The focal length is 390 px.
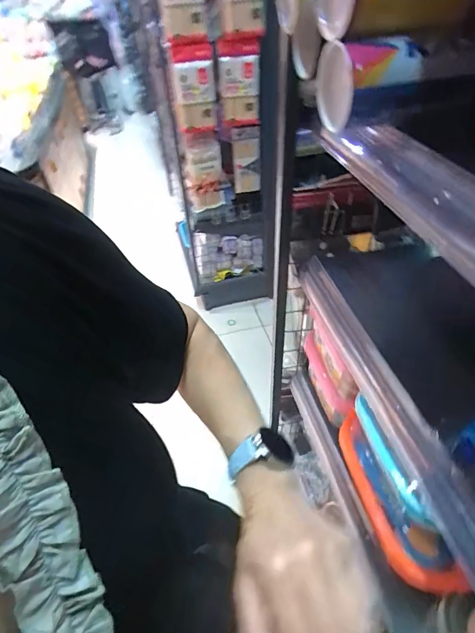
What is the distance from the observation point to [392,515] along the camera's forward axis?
0.51 meters

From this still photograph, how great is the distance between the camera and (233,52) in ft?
3.94

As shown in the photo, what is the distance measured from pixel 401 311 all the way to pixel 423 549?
1.042ft

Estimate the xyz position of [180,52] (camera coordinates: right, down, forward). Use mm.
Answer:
(-171, -799, 1167)

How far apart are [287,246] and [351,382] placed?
264 mm

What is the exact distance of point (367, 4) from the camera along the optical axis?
35.9cm

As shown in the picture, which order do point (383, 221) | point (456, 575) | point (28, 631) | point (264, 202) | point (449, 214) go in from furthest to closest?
1. point (264, 202)
2. point (383, 221)
3. point (456, 575)
4. point (449, 214)
5. point (28, 631)

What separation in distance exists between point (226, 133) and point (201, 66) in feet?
0.88

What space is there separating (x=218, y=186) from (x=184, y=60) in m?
0.42

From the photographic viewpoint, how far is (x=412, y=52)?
0.31 m

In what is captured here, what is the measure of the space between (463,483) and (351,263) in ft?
1.26

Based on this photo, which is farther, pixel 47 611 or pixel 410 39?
pixel 410 39

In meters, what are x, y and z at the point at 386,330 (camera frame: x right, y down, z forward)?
(0.235, 0.023, 0.608)

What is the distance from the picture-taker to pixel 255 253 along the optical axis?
1.80 m

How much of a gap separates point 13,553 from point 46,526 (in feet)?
0.05

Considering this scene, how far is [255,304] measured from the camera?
1.92m

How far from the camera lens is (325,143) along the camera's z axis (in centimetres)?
47.4

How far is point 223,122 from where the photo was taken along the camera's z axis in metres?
1.39

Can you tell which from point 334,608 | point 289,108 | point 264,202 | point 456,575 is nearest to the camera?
point 334,608

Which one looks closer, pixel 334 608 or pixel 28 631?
pixel 28 631

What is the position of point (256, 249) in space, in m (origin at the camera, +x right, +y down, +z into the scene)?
(0.087, -0.310, 1.787)

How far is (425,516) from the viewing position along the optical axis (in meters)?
0.40

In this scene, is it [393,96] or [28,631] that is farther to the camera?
[393,96]
